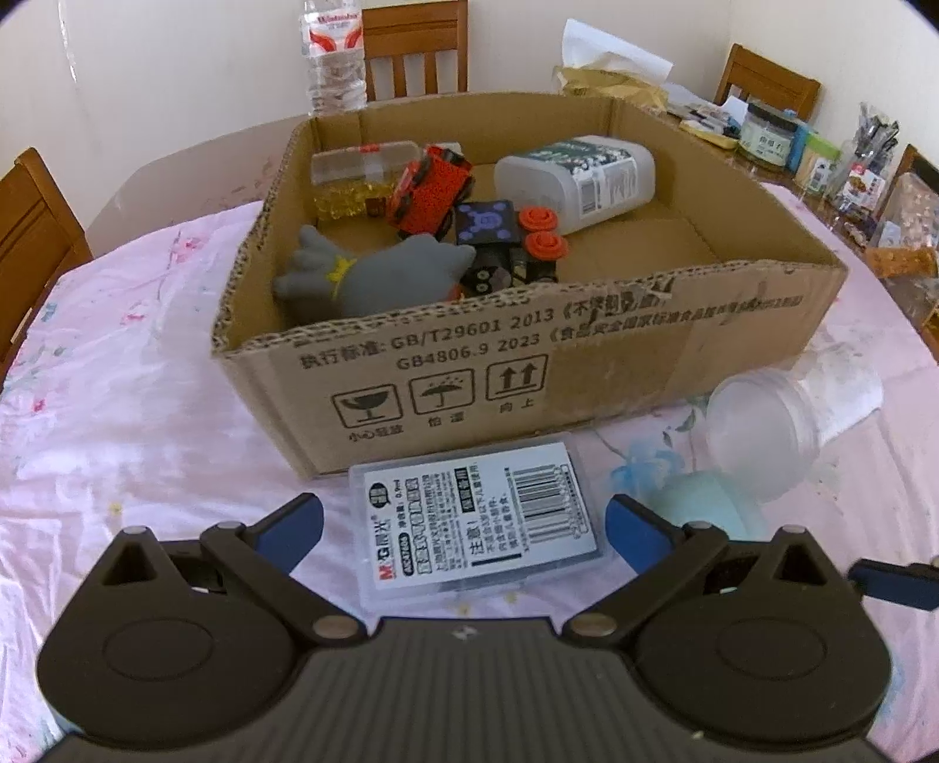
At what distance from the camera does the brown cardboard box appear?
roughly 14.3 cm
I want to know how far the white label at x=475, y=516 is from the brown cardboard box at x=587, y=364.
roughly 6.5 cm
